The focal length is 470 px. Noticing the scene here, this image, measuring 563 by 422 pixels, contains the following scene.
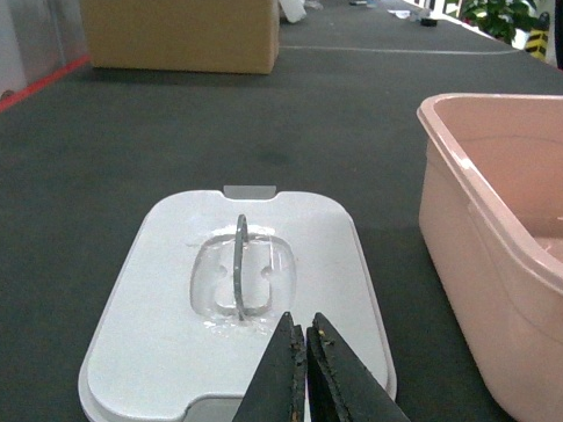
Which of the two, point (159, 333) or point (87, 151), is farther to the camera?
point (87, 151)

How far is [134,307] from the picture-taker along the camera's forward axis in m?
0.39

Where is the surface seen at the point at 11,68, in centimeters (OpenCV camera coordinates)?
(-58.0, -30.6, 98.6)

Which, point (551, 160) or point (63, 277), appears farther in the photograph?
point (551, 160)

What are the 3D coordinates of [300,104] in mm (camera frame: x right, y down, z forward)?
(36, -212, 943)

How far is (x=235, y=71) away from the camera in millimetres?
1143

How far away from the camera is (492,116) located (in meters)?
0.49

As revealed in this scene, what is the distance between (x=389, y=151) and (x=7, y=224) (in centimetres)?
54.6

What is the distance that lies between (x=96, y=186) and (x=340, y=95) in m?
0.58

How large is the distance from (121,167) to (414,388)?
504 mm

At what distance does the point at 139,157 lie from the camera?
2.319 feet

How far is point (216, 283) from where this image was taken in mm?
426

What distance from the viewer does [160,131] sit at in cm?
80.3

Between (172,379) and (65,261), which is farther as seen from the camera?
(65,261)

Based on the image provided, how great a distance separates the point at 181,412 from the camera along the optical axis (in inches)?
12.07

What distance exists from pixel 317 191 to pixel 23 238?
1.165ft

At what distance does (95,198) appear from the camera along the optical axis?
0.59 m

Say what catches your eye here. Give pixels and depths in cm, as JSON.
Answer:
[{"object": "lid", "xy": [240, 311], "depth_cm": 38.8}, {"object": "box", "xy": [531, 253], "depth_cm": 24.4}]
